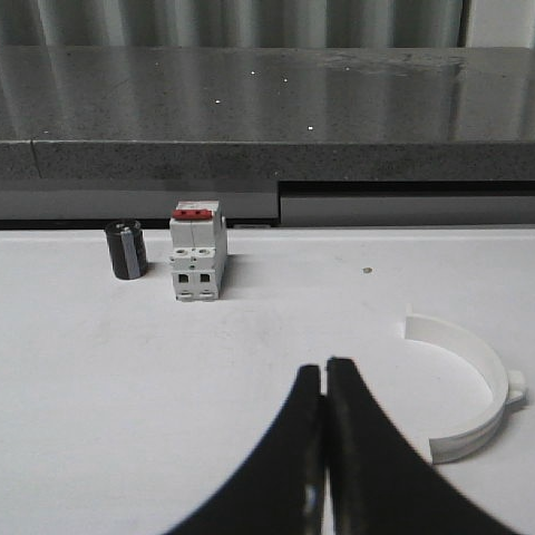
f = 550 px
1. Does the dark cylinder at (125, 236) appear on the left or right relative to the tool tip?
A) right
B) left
B) left
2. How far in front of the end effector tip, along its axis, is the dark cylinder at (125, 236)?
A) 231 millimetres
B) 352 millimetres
B) 352 millimetres
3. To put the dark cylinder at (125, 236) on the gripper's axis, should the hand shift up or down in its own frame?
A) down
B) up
A) down
